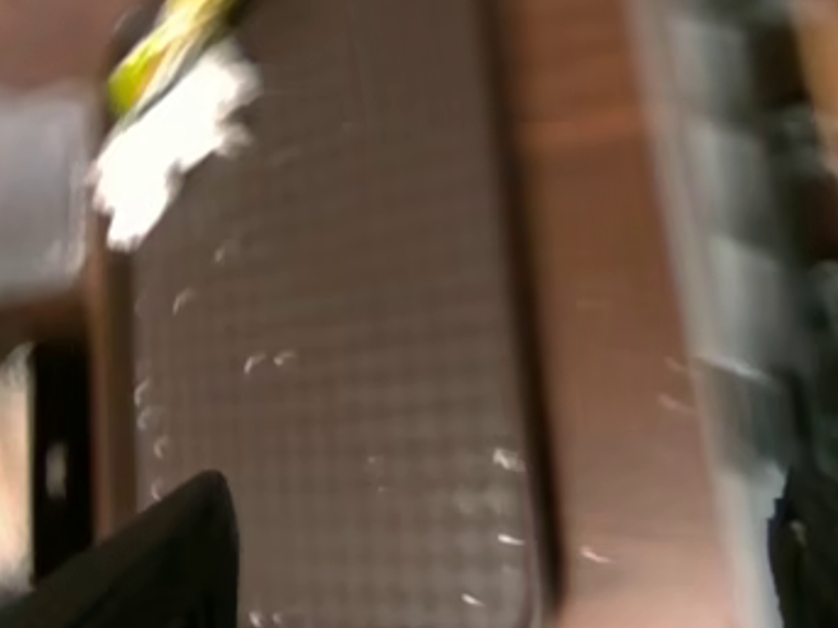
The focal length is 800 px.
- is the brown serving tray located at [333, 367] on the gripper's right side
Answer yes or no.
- No
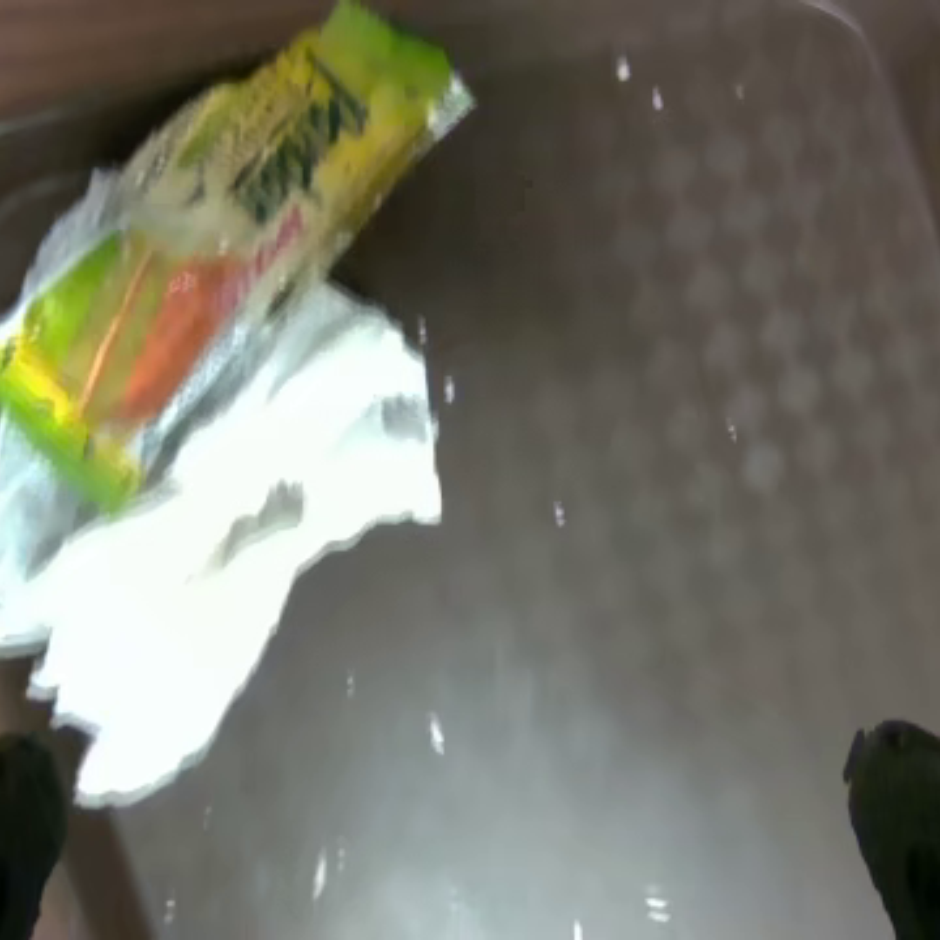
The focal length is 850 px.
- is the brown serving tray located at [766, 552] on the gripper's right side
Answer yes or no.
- Yes
